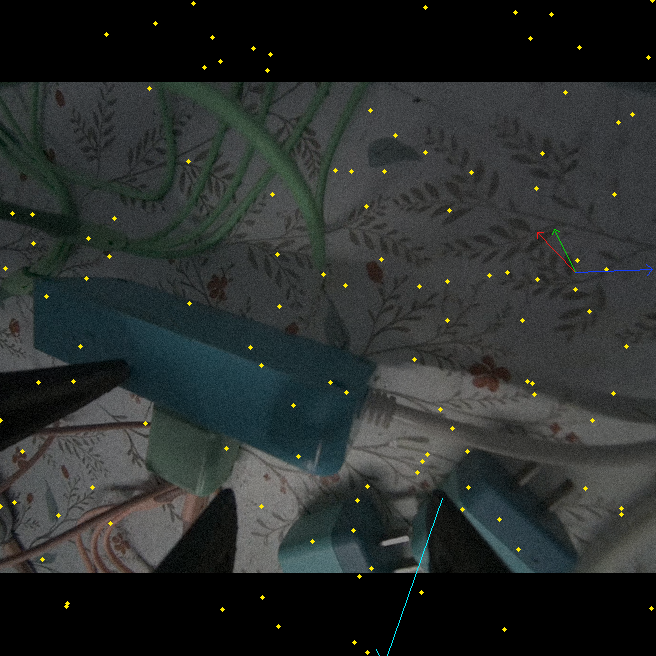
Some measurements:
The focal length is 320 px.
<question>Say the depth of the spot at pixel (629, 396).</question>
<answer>11.8 cm</answer>
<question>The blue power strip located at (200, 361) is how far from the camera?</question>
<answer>12.1 cm</answer>
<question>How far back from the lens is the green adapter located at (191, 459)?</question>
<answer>15.1 cm</answer>
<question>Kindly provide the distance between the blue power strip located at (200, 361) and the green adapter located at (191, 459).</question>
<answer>5.8 cm</answer>
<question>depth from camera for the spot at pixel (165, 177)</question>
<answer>17.4 cm</answer>
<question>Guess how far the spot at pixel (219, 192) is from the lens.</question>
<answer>16.6 cm</answer>
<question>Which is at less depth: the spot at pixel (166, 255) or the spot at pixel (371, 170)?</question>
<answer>the spot at pixel (371, 170)</answer>
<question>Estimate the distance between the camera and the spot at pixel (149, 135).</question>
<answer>17.7 cm</answer>
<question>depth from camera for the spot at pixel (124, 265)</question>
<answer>19.2 cm</answer>
